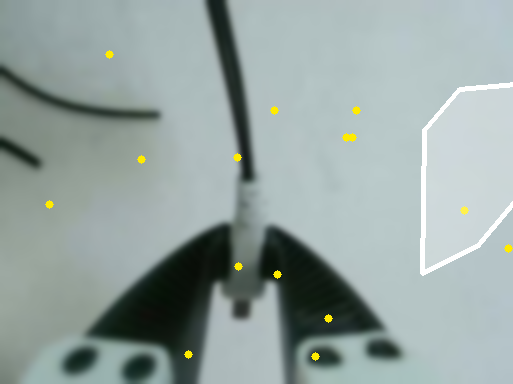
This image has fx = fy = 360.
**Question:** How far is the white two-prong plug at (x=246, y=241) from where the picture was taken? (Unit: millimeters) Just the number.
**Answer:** 122

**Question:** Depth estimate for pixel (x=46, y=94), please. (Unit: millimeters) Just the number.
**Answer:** 196

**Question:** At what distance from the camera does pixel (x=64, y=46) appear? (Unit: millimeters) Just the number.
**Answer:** 198

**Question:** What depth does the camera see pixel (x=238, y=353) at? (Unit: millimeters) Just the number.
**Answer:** 218

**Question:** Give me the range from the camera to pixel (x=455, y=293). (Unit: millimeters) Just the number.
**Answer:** 253

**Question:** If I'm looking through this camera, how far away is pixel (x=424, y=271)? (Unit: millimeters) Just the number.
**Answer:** 248

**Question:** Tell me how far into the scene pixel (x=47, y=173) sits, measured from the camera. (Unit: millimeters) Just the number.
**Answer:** 195

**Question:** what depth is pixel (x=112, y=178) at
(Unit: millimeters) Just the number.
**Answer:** 202

